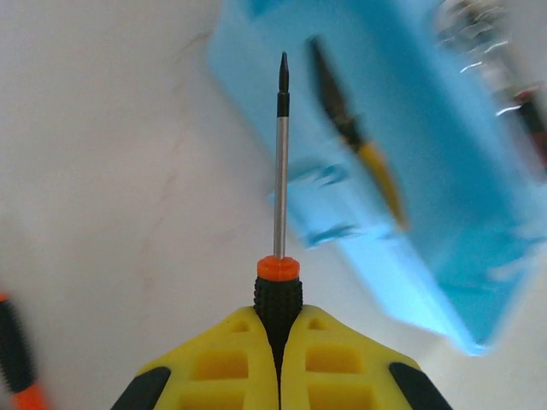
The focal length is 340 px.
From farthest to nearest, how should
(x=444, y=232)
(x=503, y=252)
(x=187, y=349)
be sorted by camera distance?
(x=444, y=232), (x=503, y=252), (x=187, y=349)

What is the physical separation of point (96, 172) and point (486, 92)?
0.24 meters

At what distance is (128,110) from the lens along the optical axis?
0.643 ft

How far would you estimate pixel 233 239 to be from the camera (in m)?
0.22

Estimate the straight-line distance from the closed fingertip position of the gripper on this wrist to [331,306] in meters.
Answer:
0.16

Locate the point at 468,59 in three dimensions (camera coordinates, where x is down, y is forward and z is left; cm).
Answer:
(-8.7, 19.9, -11.7)

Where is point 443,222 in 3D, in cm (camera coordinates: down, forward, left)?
(1.6, 29.6, -15.0)

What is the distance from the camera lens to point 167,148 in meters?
0.20

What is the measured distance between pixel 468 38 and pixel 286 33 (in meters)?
0.12

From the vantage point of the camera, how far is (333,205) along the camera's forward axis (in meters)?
0.19

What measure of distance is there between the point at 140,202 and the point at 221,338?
14.1 cm

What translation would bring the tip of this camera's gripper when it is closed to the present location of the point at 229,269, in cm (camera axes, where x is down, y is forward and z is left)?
(0.6, 12.1, 3.0)

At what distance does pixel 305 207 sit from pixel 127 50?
5.65 inches

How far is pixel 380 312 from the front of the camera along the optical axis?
263 millimetres

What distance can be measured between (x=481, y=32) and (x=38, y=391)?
1.011 ft

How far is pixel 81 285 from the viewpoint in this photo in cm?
17.9

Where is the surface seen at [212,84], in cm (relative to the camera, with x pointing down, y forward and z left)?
(-7.9, 21.9, 4.0)

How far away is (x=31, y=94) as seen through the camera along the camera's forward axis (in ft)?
0.58

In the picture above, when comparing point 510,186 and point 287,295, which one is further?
point 510,186

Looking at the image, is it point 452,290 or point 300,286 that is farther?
point 452,290

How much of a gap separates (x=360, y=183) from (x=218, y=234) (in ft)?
0.31

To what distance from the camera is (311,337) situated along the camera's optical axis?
7.4cm

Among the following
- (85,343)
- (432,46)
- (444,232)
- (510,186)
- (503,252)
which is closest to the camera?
(85,343)

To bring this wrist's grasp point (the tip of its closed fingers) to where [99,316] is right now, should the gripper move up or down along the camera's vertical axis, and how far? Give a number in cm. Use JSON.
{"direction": "down", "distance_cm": 2.6}

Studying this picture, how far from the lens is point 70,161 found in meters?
0.18

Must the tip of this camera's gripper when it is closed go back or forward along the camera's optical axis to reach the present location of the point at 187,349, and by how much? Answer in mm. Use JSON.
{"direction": "back", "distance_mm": 24}

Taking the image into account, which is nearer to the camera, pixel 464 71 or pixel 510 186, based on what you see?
pixel 464 71
